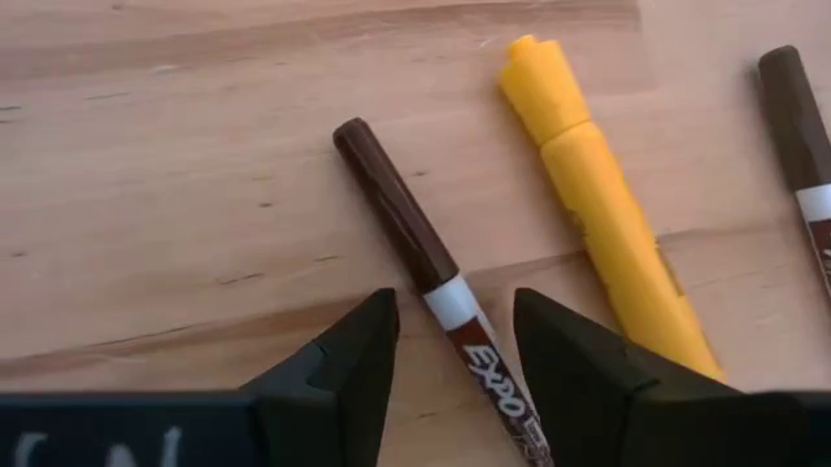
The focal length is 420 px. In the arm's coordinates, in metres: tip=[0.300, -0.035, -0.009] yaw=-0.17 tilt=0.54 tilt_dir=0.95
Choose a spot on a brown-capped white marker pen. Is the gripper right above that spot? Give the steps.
Brown-capped white marker pen: pixel (435, 280)
Going straight down, the gripper lands at: (457, 310)
Gap right in the image ≈ -0.006 m
Gap up in the image ≈ 0.008 m
Image right, in the arm's axes = (cos(yaw), sin(yaw)) = (cos(-0.17), sin(-0.17)) = (0.986, -0.169)
Image up, in the arm's axes = (-sin(yaw), cos(yaw)) = (0.169, 0.986)
Move = gap right × image right + gap up × image up = -0.006 × (0.986, -0.169) + 0.008 × (0.169, 0.986) = (-0.005, 0.009) m
New position = tip + move = (0.300, -0.035) + (-0.005, 0.009) = (0.295, -0.026) m
Distance to move = √((-0.005)² + 0.009²) = 0.010 m
Lined up (within 0.02 m)? 0.010 < 0.02, so yes
